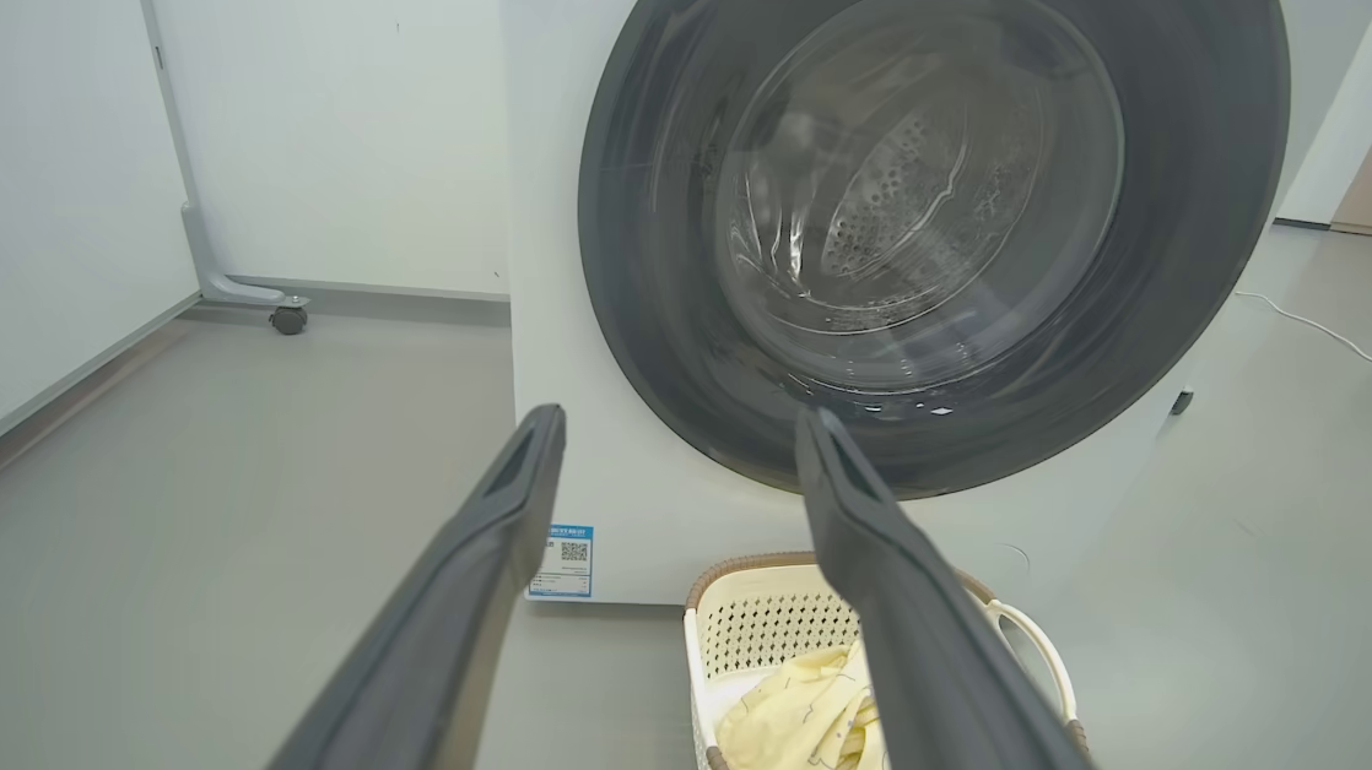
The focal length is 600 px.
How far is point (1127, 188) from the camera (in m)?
0.429
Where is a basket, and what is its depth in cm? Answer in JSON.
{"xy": [752, 629], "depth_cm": 57.9}
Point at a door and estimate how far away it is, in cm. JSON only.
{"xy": [655, 216], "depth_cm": 41.1}
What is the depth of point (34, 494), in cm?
71.7
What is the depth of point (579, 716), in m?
0.549
